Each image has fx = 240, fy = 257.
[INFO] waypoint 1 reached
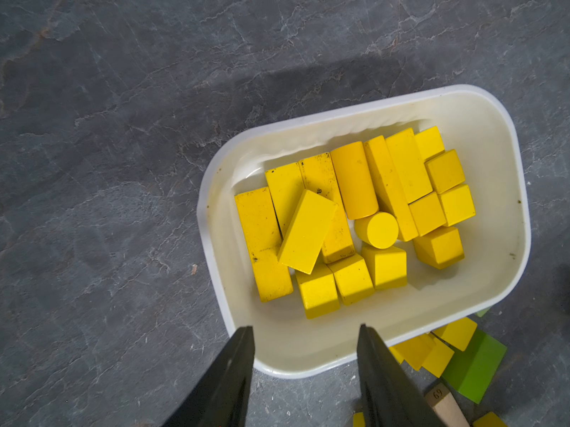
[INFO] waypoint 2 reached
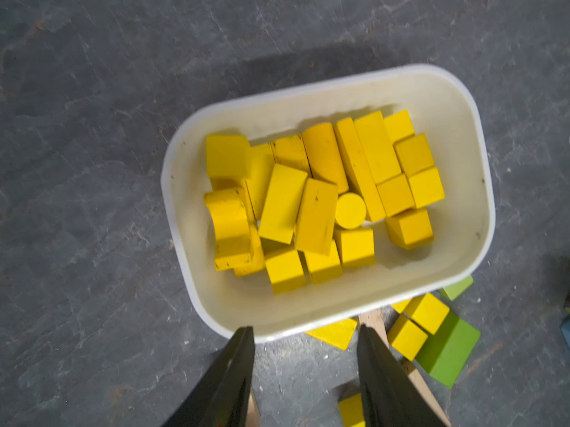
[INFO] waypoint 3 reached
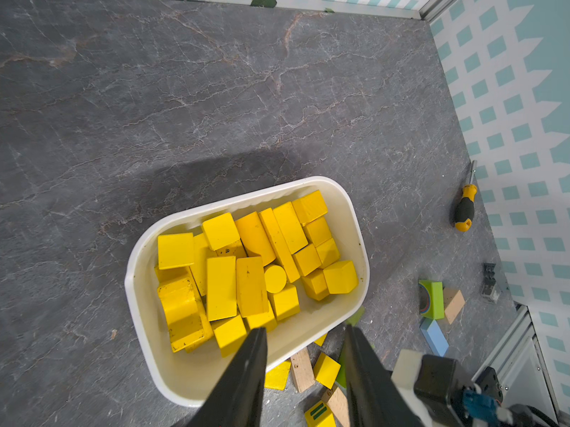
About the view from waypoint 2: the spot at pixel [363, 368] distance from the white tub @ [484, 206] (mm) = 177
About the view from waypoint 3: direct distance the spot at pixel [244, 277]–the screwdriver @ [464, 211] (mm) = 467
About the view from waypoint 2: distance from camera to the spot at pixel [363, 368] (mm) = 86
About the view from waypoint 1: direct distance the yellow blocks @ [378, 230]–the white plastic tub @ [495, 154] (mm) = 113
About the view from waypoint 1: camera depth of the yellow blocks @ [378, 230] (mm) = 200
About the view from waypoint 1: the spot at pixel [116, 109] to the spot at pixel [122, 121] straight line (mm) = 11
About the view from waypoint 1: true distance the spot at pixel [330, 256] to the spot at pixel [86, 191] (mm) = 211
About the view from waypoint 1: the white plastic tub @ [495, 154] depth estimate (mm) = 184
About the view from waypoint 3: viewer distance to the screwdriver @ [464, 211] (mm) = 467
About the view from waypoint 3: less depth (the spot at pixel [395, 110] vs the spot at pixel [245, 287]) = spot at pixel [245, 287]
